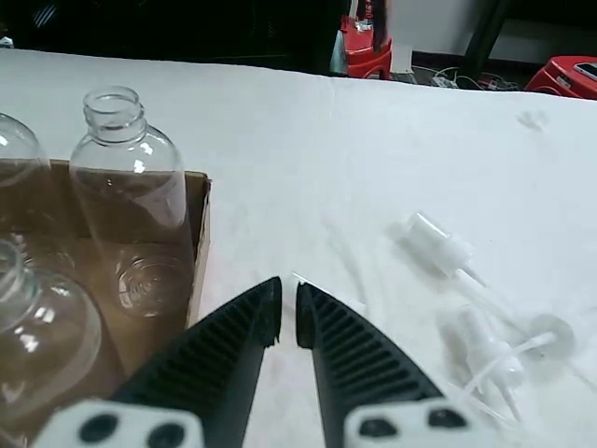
The depth of the spot at (443,434) is 7.0 centimeters.
The spot at (543,330) has a depth from the camera of 21.7 centimeters.
A straight line from the spot at (443,434) to the spot at (568,362) would be 19.4 centimeters long.
Out of the spot at (563,290) and the spot at (37,344), closest to the camera is the spot at (37,344).
Straight-line distance, the spot at (543,330) to the spot at (563,290): 5.5 centimeters.
The z-distance from the camera to the spot at (568,362) is 22.2 centimeters.
The distance from the camera to the spot at (477,217) comes out to 29.4 centimeters.
Going straight from the spot at (360,403) to the spot at (477,217) covers 24.0 centimeters.
